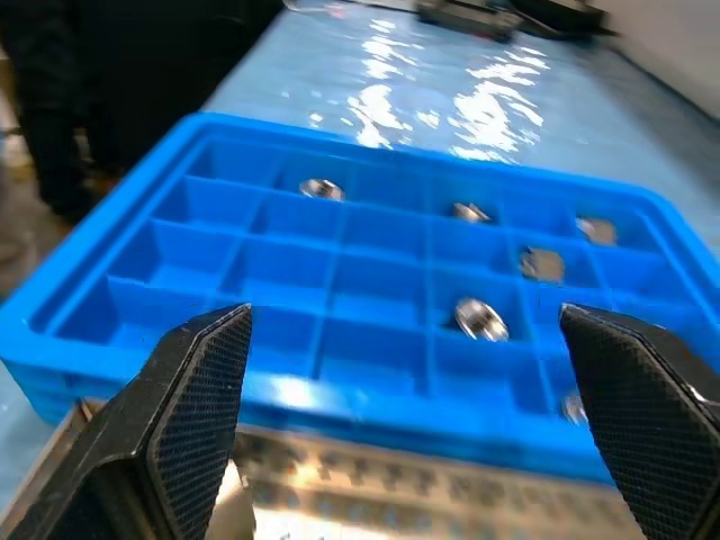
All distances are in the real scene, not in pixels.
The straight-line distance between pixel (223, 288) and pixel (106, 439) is 19 centimetres.
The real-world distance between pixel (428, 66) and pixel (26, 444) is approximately 68 centimetres.
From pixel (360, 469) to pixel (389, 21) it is 89 centimetres.
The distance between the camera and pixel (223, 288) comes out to 24 centimetres.
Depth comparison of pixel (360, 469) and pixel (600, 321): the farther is pixel (360, 469).
